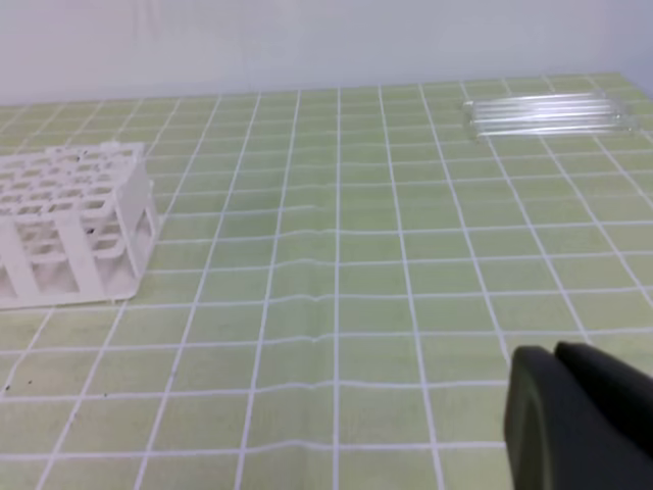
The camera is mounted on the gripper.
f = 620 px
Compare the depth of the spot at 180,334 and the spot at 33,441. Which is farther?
the spot at 180,334
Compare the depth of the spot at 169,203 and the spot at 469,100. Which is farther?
the spot at 469,100
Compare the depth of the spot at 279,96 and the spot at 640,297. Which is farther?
the spot at 279,96
